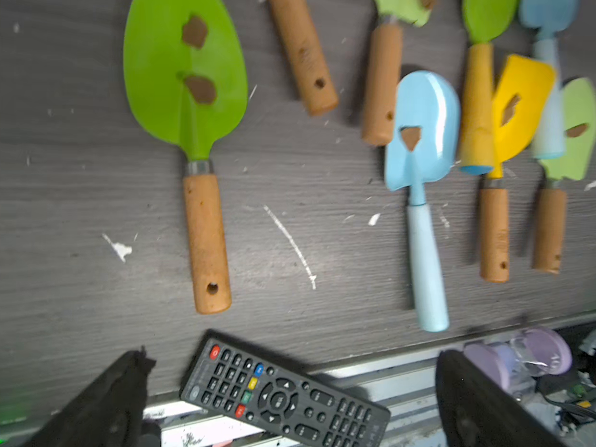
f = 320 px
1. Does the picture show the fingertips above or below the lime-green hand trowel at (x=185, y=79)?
Below
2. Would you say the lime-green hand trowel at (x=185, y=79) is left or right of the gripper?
Left
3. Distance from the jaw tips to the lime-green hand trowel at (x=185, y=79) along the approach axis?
13.8 cm
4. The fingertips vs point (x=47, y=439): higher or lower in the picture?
Higher
